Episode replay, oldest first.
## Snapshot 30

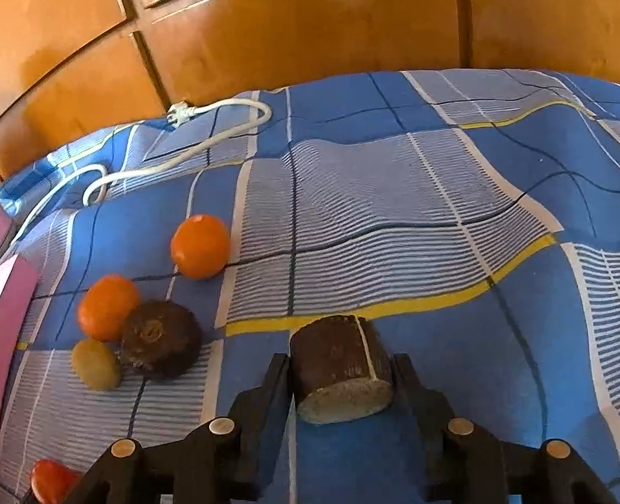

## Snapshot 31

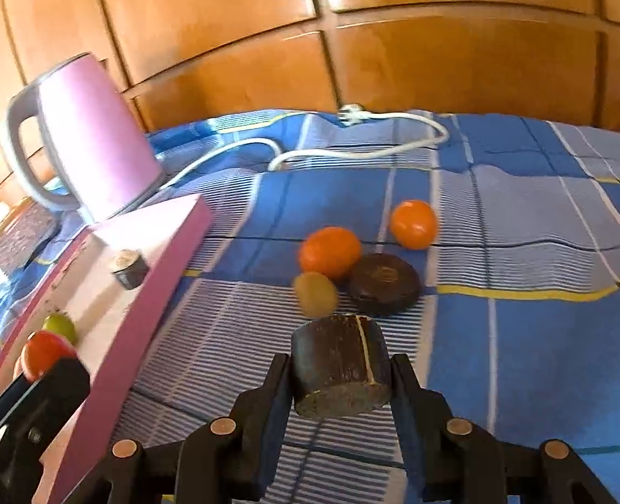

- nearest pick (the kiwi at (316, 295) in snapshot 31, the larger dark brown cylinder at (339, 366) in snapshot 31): the larger dark brown cylinder
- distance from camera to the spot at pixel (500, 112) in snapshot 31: 0.391 m
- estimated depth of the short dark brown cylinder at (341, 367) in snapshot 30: 0.101 m
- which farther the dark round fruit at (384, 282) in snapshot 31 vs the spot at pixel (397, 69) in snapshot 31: the spot at pixel (397, 69) in snapshot 31
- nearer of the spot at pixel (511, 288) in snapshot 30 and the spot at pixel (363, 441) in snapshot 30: the spot at pixel (363, 441) in snapshot 30
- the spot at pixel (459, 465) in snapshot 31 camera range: 0.062 m
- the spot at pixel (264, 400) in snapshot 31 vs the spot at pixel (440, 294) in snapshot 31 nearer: the spot at pixel (264, 400) in snapshot 31
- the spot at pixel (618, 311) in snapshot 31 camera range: 0.134 m
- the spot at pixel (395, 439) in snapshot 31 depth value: 0.132 m
